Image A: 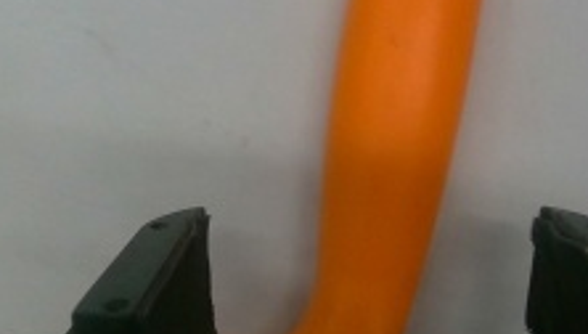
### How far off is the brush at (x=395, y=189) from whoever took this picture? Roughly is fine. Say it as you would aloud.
one hundred three millimetres

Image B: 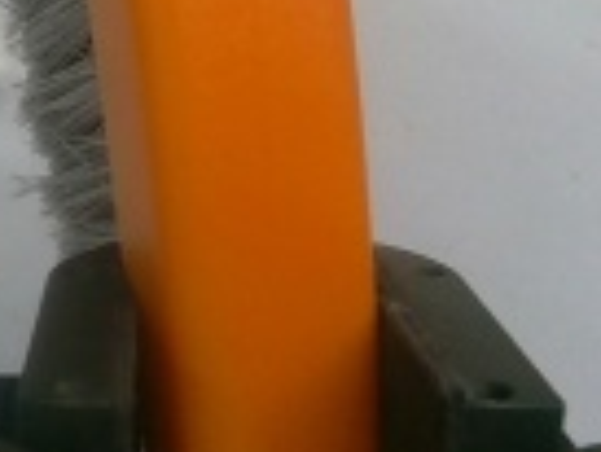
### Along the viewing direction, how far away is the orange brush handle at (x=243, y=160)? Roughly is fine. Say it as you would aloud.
eighty-six millimetres

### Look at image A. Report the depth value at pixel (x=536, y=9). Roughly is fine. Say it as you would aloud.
one hundred thirteen millimetres

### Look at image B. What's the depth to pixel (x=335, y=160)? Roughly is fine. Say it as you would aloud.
eighty-eight millimetres

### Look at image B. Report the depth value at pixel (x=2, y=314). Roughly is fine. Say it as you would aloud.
two hundred two millimetres

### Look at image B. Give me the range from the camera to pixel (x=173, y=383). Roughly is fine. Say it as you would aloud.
eighty-nine millimetres

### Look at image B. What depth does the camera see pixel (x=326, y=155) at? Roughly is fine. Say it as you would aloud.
eighty-eight millimetres

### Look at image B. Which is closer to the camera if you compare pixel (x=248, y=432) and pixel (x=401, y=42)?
pixel (x=248, y=432)

